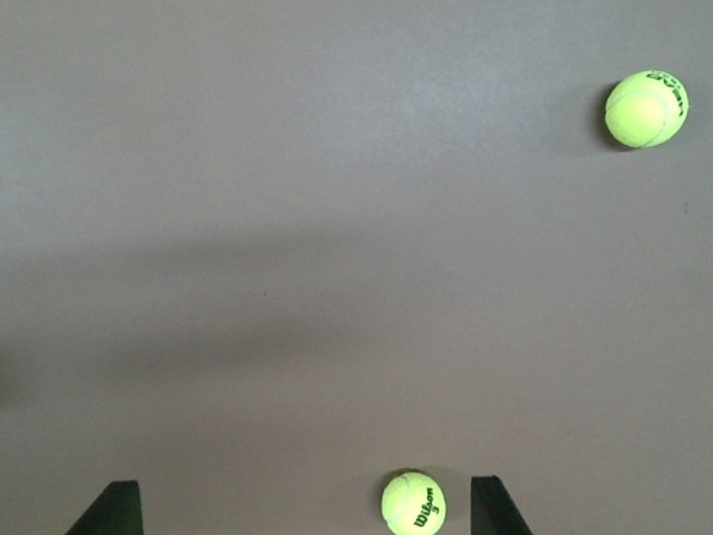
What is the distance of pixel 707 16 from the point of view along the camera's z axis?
1.736ft

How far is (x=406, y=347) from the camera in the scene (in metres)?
0.592

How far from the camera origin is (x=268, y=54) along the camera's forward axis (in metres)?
0.535

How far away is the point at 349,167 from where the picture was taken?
21.86 inches

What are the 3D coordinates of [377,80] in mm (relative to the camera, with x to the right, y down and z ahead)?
(20, -178, 540)

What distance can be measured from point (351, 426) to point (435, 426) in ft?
0.301

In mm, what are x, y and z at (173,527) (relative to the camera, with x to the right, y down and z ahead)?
(-212, 301, 634)

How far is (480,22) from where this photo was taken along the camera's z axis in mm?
530

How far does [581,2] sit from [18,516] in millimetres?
812

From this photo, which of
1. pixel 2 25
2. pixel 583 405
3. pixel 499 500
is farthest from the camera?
pixel 583 405

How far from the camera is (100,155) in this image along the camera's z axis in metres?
0.552

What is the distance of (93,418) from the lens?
60.7 centimetres

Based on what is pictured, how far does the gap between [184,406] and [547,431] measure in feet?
1.302

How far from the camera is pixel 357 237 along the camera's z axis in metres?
0.569

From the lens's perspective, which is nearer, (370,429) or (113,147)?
(113,147)

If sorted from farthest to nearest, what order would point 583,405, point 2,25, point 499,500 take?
point 583,405
point 2,25
point 499,500

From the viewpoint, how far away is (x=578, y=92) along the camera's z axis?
54.2cm

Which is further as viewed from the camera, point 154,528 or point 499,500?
point 154,528

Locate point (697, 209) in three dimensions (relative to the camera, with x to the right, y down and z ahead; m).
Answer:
(0.340, -0.058, 0.564)

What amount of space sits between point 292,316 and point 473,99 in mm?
281

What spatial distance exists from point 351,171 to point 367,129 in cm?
4.3

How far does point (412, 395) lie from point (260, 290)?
0.197 metres

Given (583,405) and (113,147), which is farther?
(583,405)
